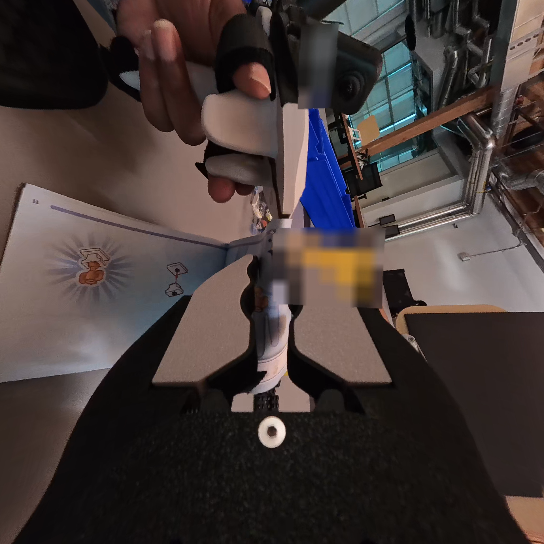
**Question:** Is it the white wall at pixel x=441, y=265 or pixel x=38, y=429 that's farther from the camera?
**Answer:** white wall at pixel x=441, y=265

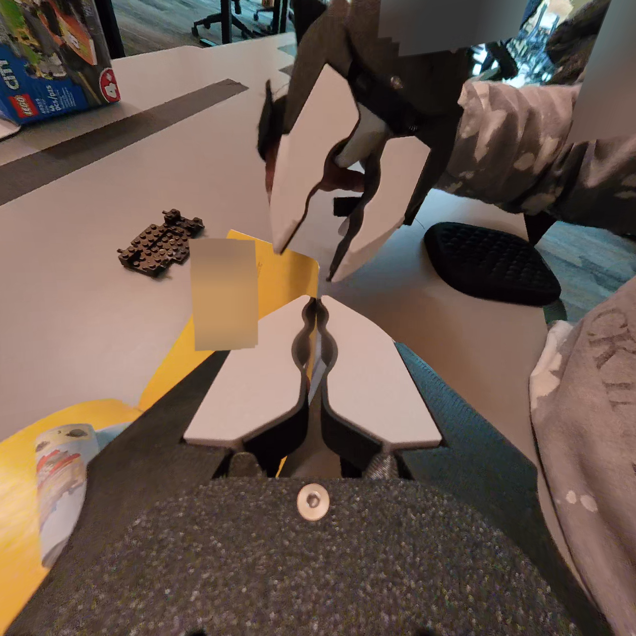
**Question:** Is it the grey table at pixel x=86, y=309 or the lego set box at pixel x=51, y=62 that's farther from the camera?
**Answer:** lego set box

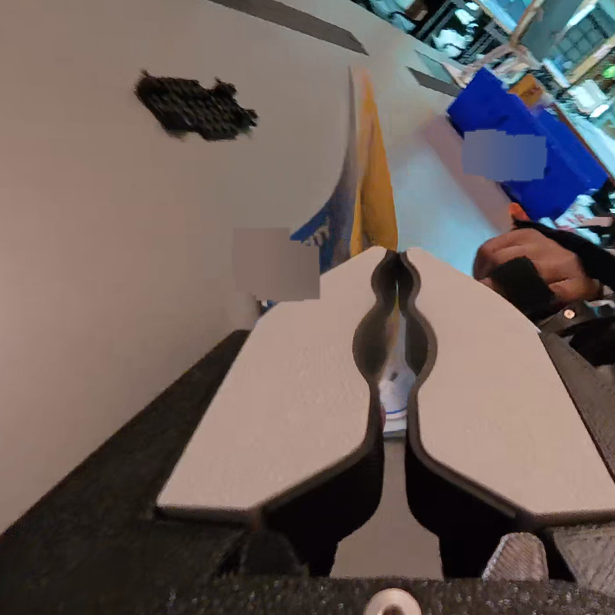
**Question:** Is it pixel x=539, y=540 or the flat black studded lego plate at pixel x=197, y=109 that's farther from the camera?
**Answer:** flat black studded lego plate at pixel x=197, y=109

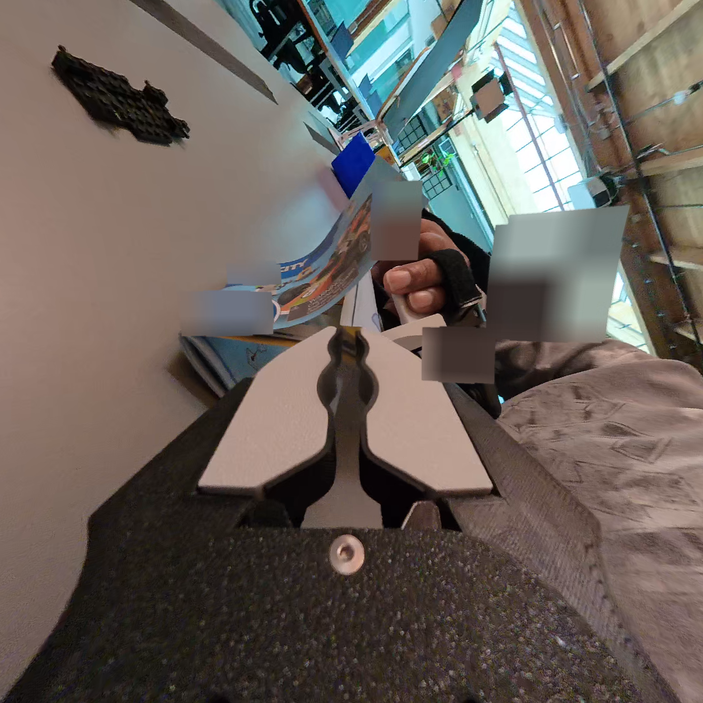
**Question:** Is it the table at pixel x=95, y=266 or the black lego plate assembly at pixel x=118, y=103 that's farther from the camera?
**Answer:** black lego plate assembly

